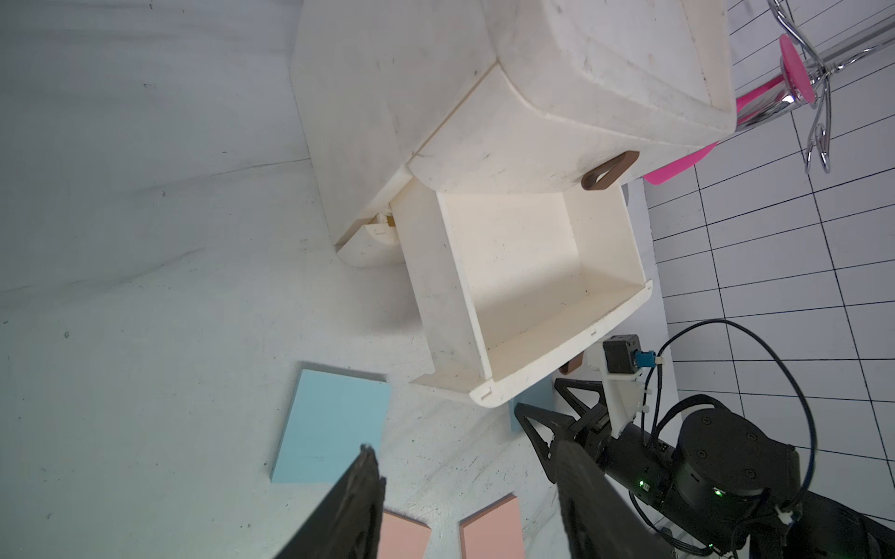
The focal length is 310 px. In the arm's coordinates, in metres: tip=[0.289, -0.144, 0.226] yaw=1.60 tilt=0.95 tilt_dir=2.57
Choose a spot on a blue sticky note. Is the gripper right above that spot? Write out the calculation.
Blue sticky note: at (337, 414)
Spot straight below the gripper: (303, 405)
Gap right in the picture ≈ 0.027 m
Gap up in the picture ≈ -0.009 m
Picture right, in the arm's axes = (cos(yaw), sin(yaw)) = (cos(1.60), sin(1.60)) = (-0.029, 1.000)
Picture up, in the arm's axes = (-sin(yaw), cos(yaw)) = (-1.000, -0.029)
Move = gap right × picture right + gap up × picture up = 0.027 × (-0.029, 1.000) + (-0.009) × (-1.000, -0.029) = (0.008, 0.027) m
New position = tip + move = (0.289, -0.144) + (0.008, 0.027) = (0.297, -0.117) m
Distance to move = √(0.008² + 0.027²) = 0.028 m
Lined up (within 0.02 m)? 0.028 ≥ 0.02, so no
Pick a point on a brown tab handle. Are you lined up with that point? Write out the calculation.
Brown tab handle: at (616, 166)
Spot straight below the gripper: (303, 405)
Gap right in the picture ≈ 0.134 m
Gap up in the picture ≈ 0.150 m
Picture right, in the arm's axes = (cos(yaw), sin(yaw)) = (cos(1.60), sin(1.60)) = (-0.029, 1.000)
Picture up, in the arm's axes = (-sin(yaw), cos(yaw)) = (-1.000, -0.029)
Move = gap right × picture right + gap up × picture up = 0.134 × (-0.029, 1.000) + 0.150 × (-1.000, -0.029) = (-0.154, 0.130) m
New position = tip + move = (0.289, -0.144) + (-0.154, 0.130) = (0.135, -0.014) m
Distance to move = √((-0.154)² + 0.130²) = 0.202 m
Lined up (within 0.02 m)? 0.202 ≥ 0.02, so no
